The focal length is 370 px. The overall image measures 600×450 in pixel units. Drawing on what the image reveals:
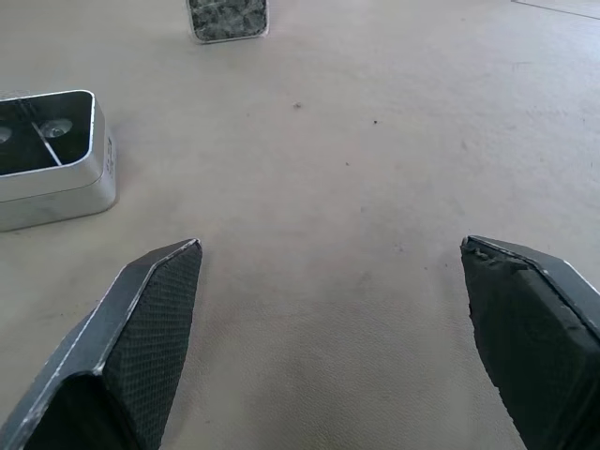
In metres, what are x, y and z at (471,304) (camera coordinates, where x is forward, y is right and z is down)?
(0.089, 0.043, 0.020)

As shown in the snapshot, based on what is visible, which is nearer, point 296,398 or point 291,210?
point 296,398

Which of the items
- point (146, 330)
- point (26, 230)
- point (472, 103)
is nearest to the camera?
point (146, 330)

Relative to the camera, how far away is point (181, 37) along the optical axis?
0.669 feet

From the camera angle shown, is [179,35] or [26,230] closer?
[26,230]

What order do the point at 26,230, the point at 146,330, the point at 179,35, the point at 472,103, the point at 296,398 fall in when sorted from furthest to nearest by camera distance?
1. the point at 179,35
2. the point at 472,103
3. the point at 26,230
4. the point at 296,398
5. the point at 146,330

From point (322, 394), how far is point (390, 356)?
0.066 ft

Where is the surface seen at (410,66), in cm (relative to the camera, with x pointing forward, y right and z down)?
(18.5, 5.8, -7.9)

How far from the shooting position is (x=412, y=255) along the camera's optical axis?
0.380 feet

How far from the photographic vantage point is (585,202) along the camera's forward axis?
0.131 m

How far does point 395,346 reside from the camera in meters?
0.097

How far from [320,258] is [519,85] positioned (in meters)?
0.141

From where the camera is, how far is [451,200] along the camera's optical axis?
0.127m

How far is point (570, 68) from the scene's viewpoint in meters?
0.185

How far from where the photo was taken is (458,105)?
0.165 m

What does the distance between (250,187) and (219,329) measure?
5.1 centimetres

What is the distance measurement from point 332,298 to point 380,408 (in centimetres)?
3.0

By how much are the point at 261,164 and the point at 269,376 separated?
7.7 centimetres

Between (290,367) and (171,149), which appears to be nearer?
(290,367)

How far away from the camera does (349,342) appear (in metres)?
0.095

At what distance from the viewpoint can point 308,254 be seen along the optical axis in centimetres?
11.1

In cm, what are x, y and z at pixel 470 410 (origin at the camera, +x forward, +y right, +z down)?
(8.8, 4.2, 4.5)

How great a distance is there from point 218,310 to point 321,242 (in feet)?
0.119
